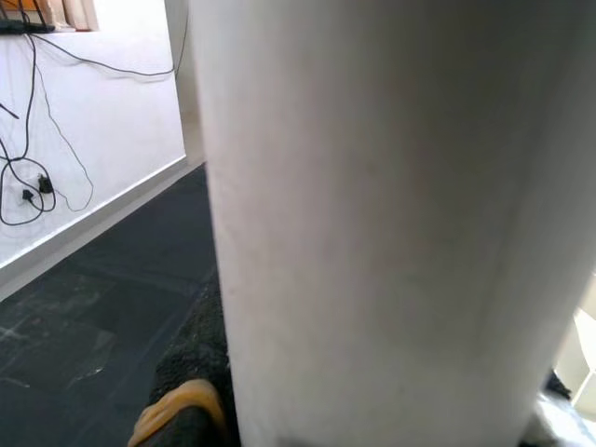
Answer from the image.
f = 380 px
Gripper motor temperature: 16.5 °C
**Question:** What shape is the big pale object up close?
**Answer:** It looks like a smooth, rounded column that narrows slightly toward the bottom.

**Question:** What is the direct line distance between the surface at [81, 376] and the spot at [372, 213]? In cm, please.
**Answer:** 28.9

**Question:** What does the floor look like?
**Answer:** Dark, nearly black flooring

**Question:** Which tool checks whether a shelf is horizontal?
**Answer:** A spirit level

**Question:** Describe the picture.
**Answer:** A large, pale, rounded object fills much of the view, with a dark floor and a white wall with hanging black cables behind it.

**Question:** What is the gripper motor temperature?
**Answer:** 16.5 °C

